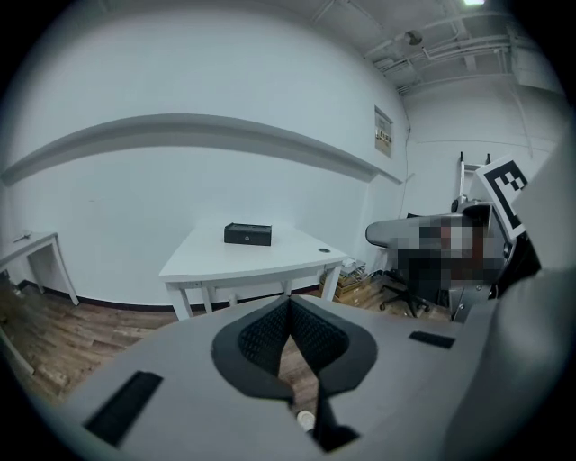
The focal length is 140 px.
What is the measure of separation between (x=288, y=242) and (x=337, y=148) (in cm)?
91.7

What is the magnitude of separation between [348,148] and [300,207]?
2.376ft

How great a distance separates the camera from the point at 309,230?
4.318 ft

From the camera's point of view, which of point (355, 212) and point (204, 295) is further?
point (355, 212)

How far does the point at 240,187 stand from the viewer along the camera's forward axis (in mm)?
964

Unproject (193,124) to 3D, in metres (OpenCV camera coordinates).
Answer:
(-0.667, -0.747, 0.696)

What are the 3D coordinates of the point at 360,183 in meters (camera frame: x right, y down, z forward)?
(0.871, -0.565, 1.465)

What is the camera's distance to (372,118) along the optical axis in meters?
1.116

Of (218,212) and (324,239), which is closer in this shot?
(218,212)

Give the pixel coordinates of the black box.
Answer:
(247, 235)

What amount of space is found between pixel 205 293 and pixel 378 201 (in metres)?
2.212

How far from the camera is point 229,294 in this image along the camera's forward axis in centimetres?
114.7

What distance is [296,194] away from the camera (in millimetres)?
1163

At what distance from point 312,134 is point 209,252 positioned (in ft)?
3.476

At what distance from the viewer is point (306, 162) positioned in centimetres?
112.7

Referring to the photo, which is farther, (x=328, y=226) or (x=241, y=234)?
(x=328, y=226)

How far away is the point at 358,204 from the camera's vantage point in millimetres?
1533

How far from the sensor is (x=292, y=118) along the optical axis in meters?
0.818
